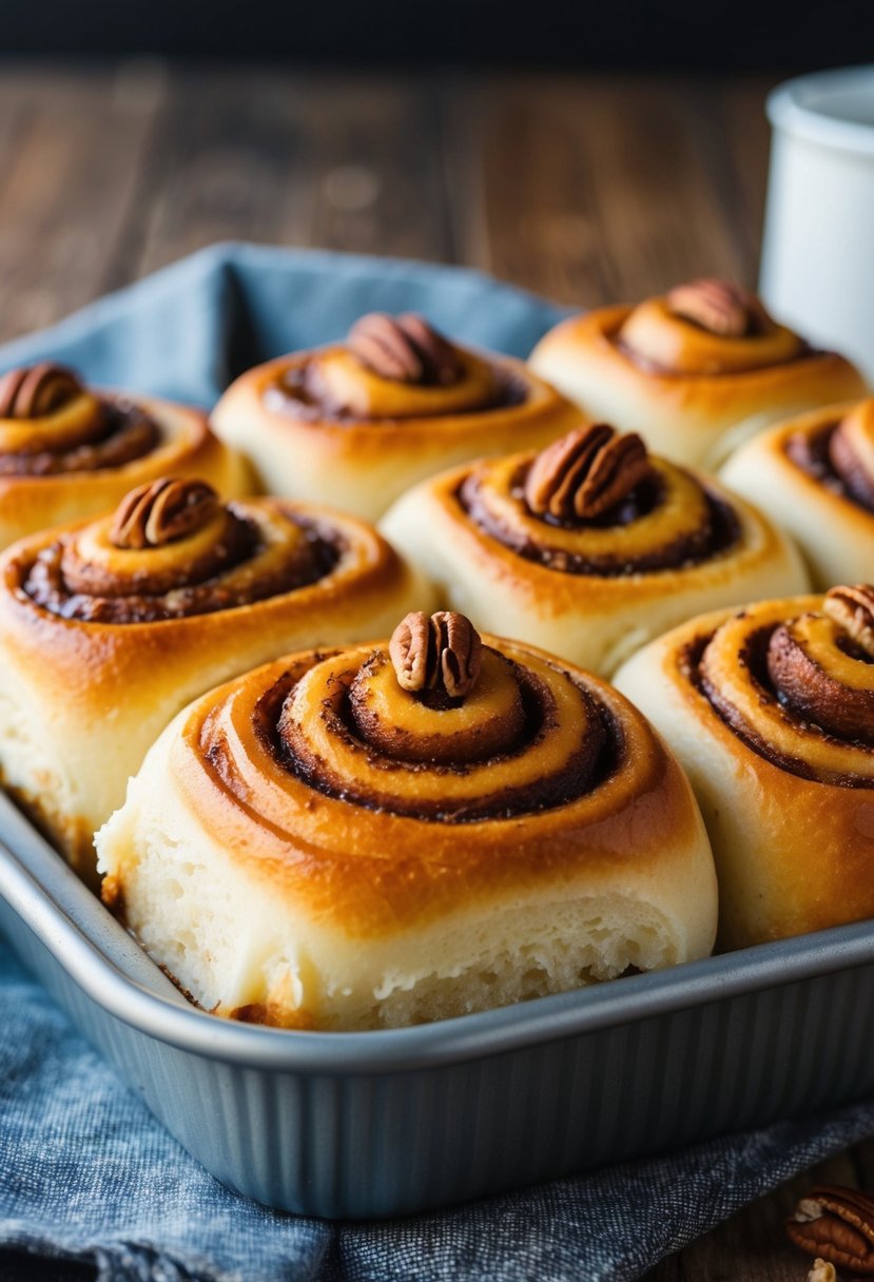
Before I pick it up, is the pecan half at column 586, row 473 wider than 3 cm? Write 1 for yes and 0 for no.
0
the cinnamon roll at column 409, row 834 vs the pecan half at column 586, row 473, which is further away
pecan half
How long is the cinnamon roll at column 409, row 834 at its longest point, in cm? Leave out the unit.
9.2
